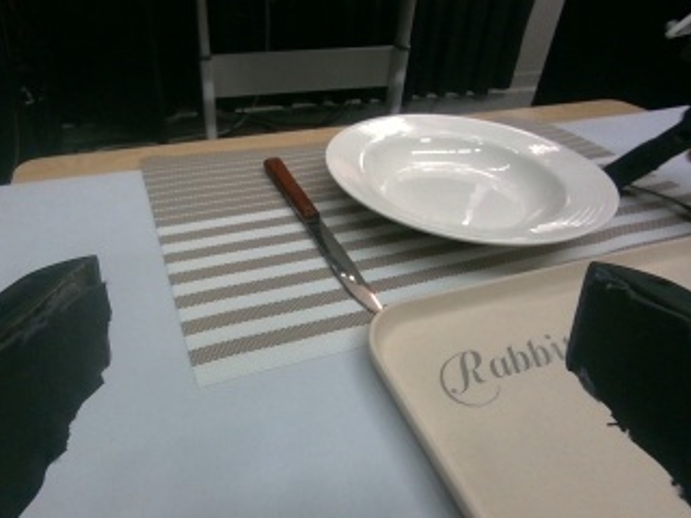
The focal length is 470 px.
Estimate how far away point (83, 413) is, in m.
0.218
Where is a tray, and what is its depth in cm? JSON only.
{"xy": [534, 458], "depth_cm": 20.3}
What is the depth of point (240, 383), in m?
0.233
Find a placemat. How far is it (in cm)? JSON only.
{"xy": [268, 316], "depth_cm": 27.1}
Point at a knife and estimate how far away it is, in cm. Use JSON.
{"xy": [342, 266], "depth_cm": 30.6}
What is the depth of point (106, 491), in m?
0.190
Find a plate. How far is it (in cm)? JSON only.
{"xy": [463, 178], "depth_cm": 40.2}
